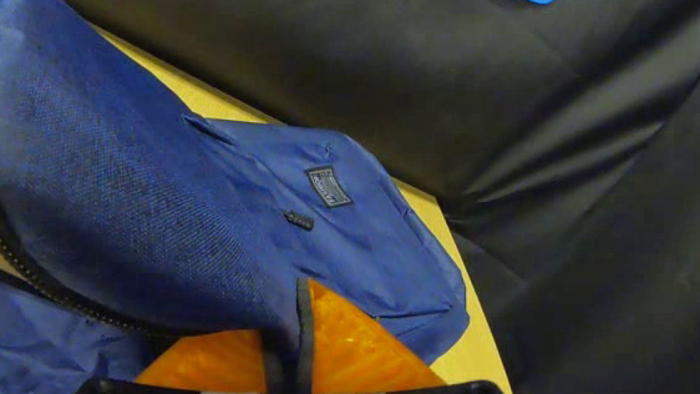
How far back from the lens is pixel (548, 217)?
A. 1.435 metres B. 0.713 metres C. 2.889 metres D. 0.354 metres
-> B. 0.713 metres
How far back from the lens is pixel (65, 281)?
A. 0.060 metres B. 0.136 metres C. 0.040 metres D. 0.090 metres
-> D. 0.090 metres
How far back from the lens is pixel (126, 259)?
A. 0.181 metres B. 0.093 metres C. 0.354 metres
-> B. 0.093 metres
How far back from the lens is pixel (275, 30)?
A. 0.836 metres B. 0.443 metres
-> B. 0.443 metres
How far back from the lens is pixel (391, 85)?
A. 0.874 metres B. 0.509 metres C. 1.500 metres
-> B. 0.509 metres
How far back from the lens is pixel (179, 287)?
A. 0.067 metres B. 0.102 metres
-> B. 0.102 metres
